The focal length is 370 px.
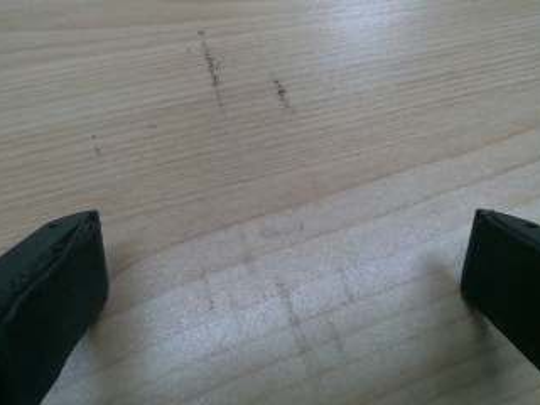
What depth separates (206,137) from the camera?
0.118 metres

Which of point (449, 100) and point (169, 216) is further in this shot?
point (449, 100)

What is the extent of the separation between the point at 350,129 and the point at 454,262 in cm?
5.1

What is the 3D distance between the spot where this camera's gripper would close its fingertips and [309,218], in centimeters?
1.2

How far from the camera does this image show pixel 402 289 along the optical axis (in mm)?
99

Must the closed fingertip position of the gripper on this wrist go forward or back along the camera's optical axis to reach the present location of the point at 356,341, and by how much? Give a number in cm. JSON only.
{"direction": "back", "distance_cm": 2.2}

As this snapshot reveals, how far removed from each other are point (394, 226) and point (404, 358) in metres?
0.035

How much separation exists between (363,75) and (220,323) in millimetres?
97

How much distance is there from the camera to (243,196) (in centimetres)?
10.9

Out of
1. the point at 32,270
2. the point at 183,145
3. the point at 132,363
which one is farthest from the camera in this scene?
the point at 183,145

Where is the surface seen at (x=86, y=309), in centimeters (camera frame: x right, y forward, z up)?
(-3.9, 7.5, -2.3)

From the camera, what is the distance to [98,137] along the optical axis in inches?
4.58

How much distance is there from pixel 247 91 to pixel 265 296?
71 millimetres

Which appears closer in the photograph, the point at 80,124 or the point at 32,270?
the point at 32,270

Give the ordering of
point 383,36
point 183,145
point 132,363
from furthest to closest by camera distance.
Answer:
1. point 383,36
2. point 183,145
3. point 132,363

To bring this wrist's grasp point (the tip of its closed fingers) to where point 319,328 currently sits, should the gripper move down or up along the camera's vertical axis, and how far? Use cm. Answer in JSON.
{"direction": "down", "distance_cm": 2.4}

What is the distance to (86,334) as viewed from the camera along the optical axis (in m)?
0.089

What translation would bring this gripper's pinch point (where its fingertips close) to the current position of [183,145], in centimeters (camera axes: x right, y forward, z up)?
(-3.0, 0.2, 2.6)

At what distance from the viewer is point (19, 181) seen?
0.108 metres

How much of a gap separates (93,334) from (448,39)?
156 millimetres

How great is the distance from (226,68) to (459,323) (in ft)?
0.354

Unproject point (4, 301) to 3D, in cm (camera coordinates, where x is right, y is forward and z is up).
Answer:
(-4.0, 5.3, -1.5)

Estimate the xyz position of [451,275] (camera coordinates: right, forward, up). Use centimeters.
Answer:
(4.8, 10.1, -2.0)

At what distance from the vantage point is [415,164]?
0.382 ft

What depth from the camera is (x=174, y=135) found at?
11.8cm

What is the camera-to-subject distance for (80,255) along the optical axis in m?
0.072

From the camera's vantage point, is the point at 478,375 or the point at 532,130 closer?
the point at 478,375
